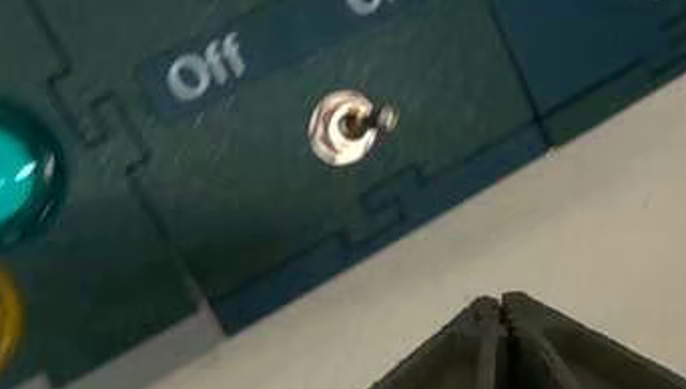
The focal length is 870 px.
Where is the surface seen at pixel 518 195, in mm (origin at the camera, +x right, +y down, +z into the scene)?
(68, 0, 330)

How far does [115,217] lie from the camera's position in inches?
8.08

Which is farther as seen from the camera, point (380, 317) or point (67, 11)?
point (380, 317)

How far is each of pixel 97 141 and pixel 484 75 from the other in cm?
9.7

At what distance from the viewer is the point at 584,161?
0.34m

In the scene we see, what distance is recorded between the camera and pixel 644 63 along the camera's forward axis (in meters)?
0.24

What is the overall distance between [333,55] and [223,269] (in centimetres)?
5.8

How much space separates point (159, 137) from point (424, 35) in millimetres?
70

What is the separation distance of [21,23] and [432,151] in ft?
0.33

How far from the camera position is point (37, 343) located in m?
0.20

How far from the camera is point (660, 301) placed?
352 mm

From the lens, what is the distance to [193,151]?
0.683 ft

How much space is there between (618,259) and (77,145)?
0.23 meters

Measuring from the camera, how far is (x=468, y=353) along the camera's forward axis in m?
0.11

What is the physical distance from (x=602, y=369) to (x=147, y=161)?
0.13m

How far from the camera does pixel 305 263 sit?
219mm

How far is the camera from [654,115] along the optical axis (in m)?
0.34

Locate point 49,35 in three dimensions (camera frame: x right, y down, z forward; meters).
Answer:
(-0.063, -0.035, 0.198)

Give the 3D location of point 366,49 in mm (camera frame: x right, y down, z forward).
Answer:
(6, -36, 217)
